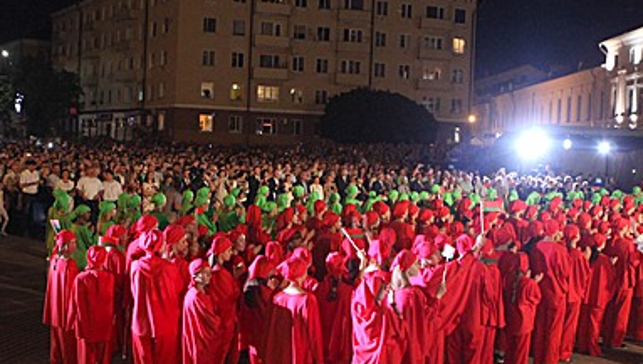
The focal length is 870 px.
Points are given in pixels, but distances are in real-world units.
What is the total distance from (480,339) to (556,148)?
100 feet

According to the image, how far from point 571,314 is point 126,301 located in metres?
5.55

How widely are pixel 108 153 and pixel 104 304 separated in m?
25.5

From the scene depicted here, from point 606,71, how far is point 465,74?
41.7ft

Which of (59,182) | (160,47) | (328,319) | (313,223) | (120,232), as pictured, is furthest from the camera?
(160,47)

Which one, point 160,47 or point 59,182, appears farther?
point 160,47

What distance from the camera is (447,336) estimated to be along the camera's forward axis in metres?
9.29

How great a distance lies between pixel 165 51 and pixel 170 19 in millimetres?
2377

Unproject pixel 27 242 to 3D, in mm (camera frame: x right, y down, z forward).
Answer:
(-7050, 1465, 21565)

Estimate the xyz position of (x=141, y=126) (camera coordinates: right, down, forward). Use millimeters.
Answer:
(-13575, -4187, 67525)

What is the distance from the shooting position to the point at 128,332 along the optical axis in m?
10.6

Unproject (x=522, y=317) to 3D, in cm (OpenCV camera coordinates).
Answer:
(239, 161, 1014)

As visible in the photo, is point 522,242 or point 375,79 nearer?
point 522,242

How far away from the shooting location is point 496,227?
40.2ft

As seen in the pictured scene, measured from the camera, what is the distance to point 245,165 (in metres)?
28.5

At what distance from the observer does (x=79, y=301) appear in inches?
348

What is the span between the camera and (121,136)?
73.5 metres

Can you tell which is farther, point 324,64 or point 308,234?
point 324,64

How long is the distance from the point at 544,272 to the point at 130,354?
519cm

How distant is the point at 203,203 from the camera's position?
14.7 metres

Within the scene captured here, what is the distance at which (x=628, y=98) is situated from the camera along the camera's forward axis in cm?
6794

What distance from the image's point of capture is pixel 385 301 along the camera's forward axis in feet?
24.3

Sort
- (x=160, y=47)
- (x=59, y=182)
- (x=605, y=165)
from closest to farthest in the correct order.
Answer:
(x=59, y=182)
(x=605, y=165)
(x=160, y=47)
